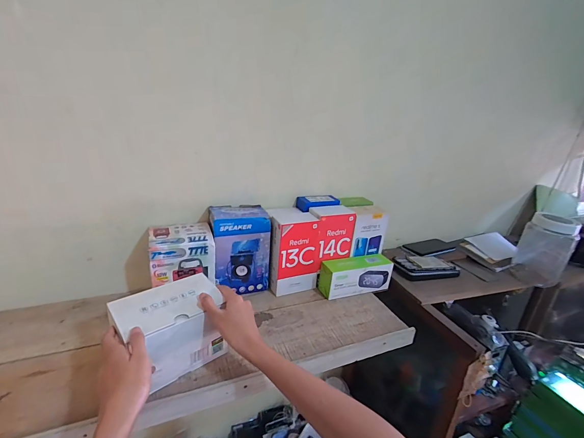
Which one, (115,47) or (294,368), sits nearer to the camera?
(294,368)

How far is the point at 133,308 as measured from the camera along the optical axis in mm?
427

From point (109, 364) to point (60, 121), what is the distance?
1.348ft

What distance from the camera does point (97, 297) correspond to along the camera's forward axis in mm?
627

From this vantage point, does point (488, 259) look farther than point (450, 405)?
Yes

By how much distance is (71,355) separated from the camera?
0.477 meters

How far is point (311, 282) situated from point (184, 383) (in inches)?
13.07

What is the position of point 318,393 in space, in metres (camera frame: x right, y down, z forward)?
(0.032, 0.210, 0.363)

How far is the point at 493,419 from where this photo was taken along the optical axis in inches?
40.97

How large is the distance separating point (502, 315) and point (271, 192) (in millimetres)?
1155

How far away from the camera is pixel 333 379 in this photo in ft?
3.125

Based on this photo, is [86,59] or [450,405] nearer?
[86,59]

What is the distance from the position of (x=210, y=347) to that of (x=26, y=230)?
1.323 ft

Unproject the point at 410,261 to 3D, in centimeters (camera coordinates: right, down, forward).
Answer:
(30.9, 11.1, 78.7)

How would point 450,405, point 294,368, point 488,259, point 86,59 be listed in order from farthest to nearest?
1. point 488,259
2. point 450,405
3. point 86,59
4. point 294,368

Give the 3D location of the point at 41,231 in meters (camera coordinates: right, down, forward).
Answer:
(-0.462, 0.024, 0.555)

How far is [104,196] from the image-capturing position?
0.579 metres

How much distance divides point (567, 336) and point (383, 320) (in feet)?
5.319

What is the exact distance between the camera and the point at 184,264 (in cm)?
57.3

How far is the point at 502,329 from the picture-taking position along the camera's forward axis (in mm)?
910

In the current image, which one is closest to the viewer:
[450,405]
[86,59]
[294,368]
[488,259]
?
[294,368]

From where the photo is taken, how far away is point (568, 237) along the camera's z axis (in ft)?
2.498

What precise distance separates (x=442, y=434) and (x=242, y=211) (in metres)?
0.668
